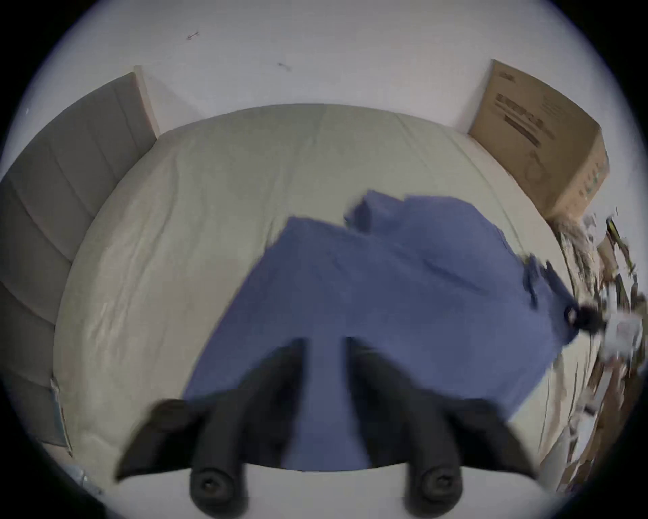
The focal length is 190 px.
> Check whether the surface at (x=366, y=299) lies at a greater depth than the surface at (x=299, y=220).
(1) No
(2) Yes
1
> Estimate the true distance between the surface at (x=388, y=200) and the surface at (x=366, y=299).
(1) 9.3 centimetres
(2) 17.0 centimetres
2
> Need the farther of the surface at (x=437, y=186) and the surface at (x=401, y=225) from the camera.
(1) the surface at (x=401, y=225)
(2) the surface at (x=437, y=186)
2
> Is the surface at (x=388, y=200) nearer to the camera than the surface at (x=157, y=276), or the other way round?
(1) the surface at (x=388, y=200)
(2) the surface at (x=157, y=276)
2
